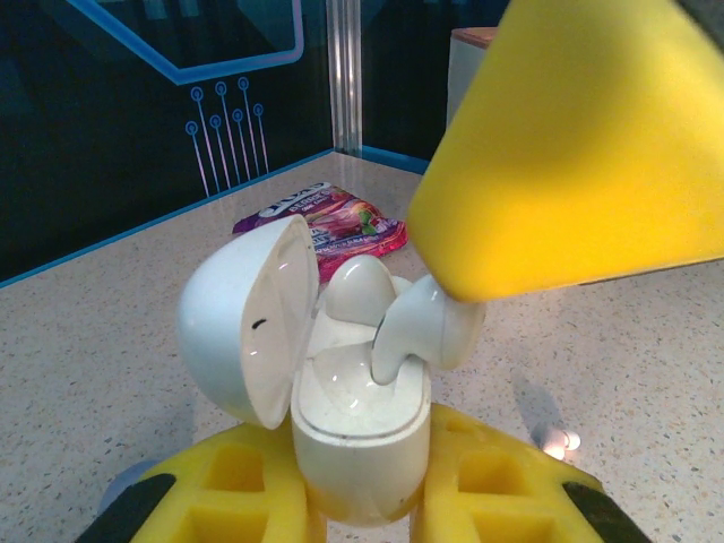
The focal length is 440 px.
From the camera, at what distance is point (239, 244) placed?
71 mm

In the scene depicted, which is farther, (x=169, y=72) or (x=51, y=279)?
(x=169, y=72)

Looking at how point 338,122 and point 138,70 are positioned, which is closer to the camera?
point 138,70

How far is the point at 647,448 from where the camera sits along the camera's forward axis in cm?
27.1

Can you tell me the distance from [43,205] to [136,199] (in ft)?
0.328

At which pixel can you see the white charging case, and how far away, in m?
(360, 436), 0.055 m

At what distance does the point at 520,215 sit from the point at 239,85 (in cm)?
63.3

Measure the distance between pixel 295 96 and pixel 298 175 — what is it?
0.134 metres

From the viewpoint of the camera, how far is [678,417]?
289mm

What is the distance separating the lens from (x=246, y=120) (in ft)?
2.056

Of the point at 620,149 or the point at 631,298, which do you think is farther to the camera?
the point at 631,298

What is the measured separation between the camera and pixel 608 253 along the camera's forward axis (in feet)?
0.141

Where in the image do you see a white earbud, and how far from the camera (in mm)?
[421, 327], 66 mm

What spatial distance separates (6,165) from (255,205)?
0.256 m

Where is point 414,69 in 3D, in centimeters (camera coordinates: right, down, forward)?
(8.0, -30.4, 66.2)

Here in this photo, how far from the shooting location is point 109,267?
1.487 feet

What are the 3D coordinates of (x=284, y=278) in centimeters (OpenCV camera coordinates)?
(-1.3, 0.1, 7.5)

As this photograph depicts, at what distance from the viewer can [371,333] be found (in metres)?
0.076

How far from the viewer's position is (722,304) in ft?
1.261
